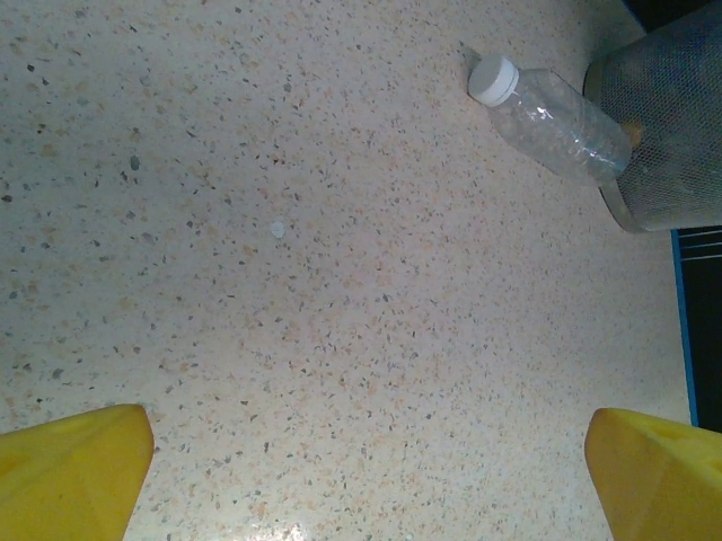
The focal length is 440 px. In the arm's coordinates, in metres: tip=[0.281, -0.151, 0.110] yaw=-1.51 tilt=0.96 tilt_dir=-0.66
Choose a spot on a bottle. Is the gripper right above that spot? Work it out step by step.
Bottle: at (539, 115)
Going straight down, the gripper lands at: (189, 396)
Offset right in the picture ≈ 0.224 m
Offset up in the picture ≈ 0.185 m
Picture right, in the arm's axes = (cos(yaw), sin(yaw)) = (cos(-1.51), sin(-1.51)) = (0.061, -0.998)
Picture up, in the arm's axes = (-sin(yaw), cos(yaw)) = (0.998, 0.061)
Move = offset right × picture right + offset up × picture up = 0.224 × (0.061, -0.998) + 0.185 × (0.998, 0.061) = (0.198, -0.212) m
New position = tip + move = (0.281, -0.151) + (0.198, -0.212) = (0.479, -0.363) m
Distance to move = √(0.198² + (-0.212)²) = 0.290 m
Lined up (within 0.02 m)? 0.290 ≥ 0.02, so no
